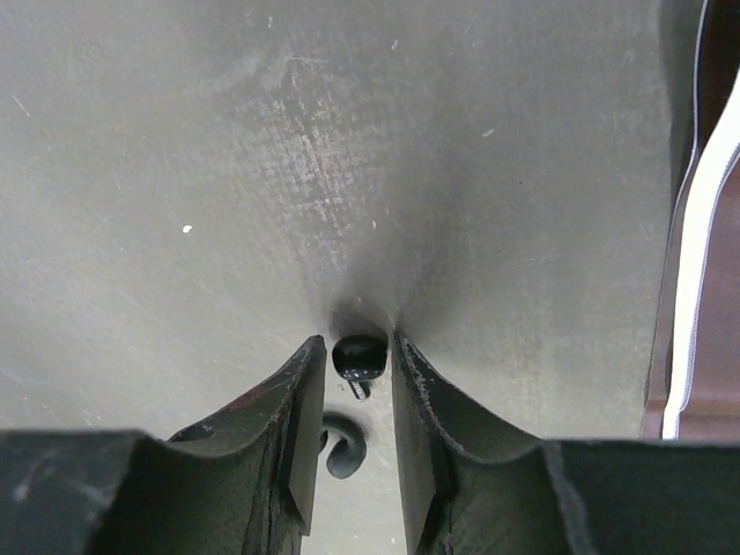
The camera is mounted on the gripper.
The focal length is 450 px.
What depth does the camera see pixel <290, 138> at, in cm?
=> around 11.8 cm
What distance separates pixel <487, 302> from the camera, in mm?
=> around 131 mm
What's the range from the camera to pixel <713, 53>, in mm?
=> around 82 mm
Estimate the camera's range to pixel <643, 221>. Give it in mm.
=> around 106 mm
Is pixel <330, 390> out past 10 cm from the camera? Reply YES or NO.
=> YES
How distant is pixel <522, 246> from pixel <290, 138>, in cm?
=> around 6.7 cm
